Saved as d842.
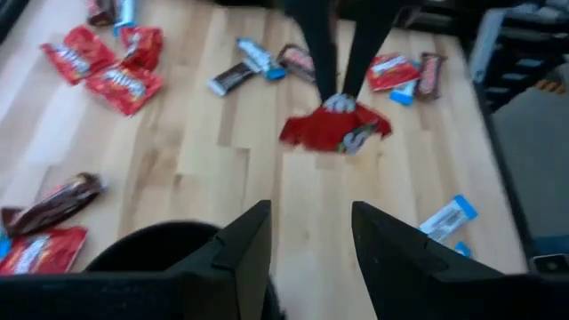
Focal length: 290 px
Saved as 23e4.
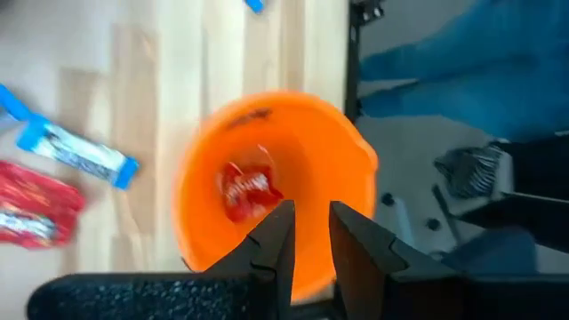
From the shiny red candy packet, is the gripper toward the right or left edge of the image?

Right

